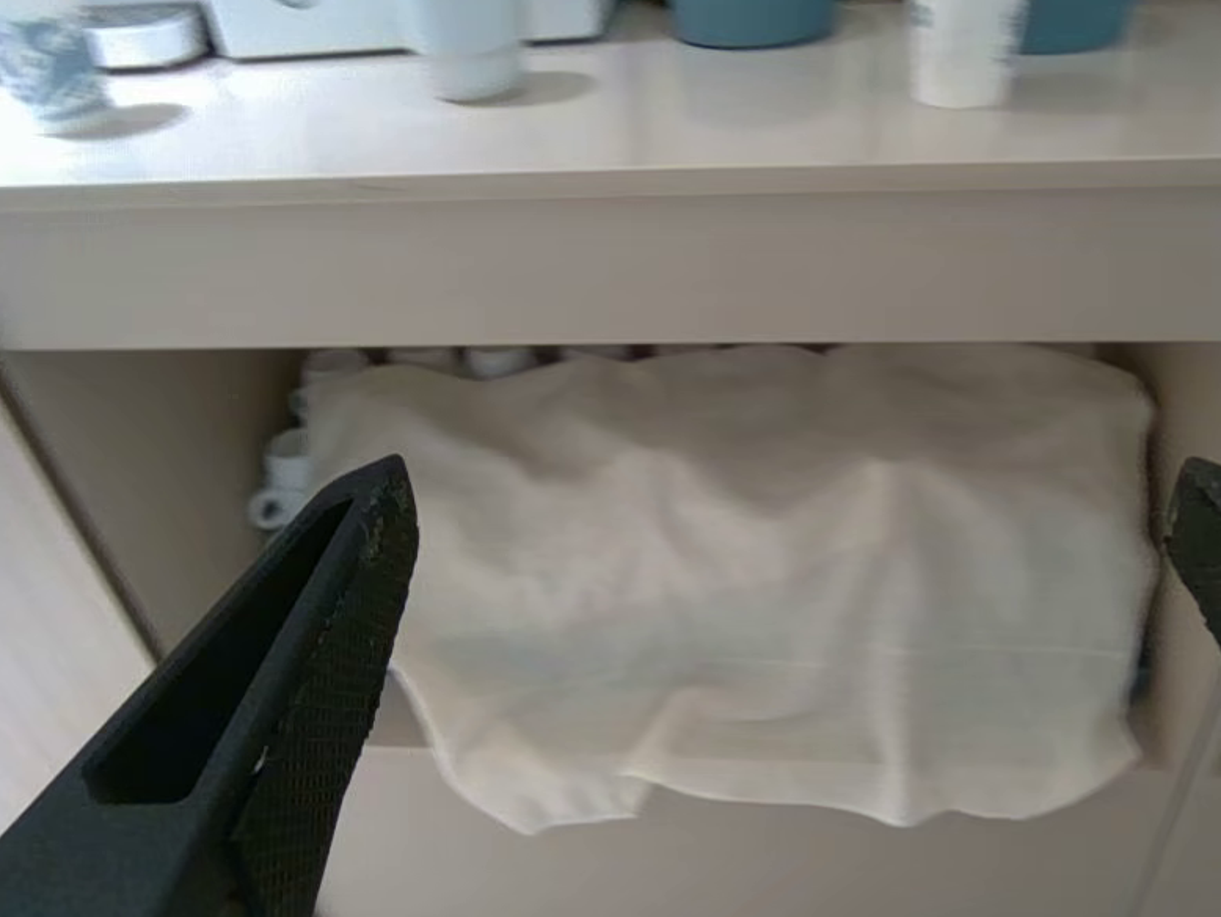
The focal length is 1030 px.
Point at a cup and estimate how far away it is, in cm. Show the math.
Pixel: (462, 7)
Edge pixels: (402, 33), (527, 20)
Size in the image = √((527 - 402)² + (33 - 20)²) = 126 px
Actual size ≈ 7.5 cm
Distance from the camera = focal length · actual size / size in the image = 1030 · 7.5 / 126 = 61.3 cm
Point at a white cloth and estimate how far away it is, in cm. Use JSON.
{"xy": [790, 564], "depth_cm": 80.3}
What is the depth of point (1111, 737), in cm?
80.6
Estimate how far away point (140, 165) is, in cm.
57.5
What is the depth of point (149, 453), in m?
0.789
